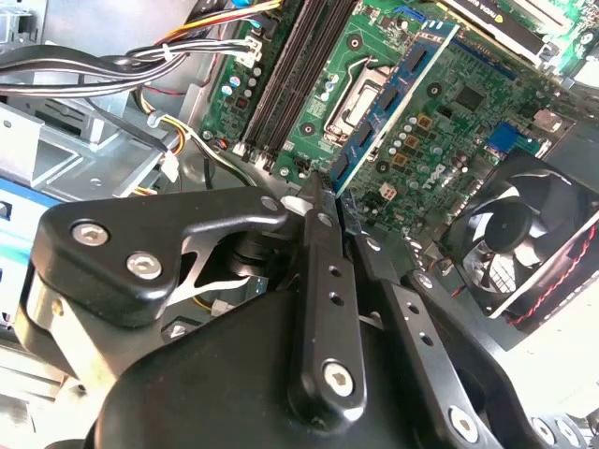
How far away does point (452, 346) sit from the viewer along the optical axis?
0.337 ft

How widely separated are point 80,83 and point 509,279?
0.29 meters

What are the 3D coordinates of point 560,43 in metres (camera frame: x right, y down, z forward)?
(0.199, -0.135, 0.278)

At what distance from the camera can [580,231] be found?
19.6cm

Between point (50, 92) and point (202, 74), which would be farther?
point (202, 74)

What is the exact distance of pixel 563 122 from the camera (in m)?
0.28

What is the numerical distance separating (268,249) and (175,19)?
0.25m

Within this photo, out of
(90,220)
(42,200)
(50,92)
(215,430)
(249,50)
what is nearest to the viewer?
(215,430)

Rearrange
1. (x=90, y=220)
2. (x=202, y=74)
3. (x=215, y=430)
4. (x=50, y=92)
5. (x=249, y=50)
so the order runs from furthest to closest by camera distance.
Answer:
(x=202, y=74) → (x=249, y=50) → (x=50, y=92) → (x=90, y=220) → (x=215, y=430)

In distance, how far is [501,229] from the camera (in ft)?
0.82

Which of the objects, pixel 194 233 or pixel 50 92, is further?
pixel 50 92

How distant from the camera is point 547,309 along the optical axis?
0.21m

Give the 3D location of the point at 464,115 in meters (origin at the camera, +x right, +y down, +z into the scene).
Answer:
(0.138, -0.088, 0.306)

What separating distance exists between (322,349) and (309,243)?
40 mm

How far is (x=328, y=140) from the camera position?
0.31 m

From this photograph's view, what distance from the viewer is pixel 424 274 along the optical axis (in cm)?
12.6

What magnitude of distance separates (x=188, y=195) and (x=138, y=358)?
0.152 feet

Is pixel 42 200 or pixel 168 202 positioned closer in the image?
pixel 168 202

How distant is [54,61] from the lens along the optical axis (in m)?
0.19

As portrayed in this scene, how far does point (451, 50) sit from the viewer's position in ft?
0.92

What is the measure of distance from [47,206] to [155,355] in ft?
0.48

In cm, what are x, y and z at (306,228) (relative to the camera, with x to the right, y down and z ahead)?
(0.3, 0.2, 11.8)
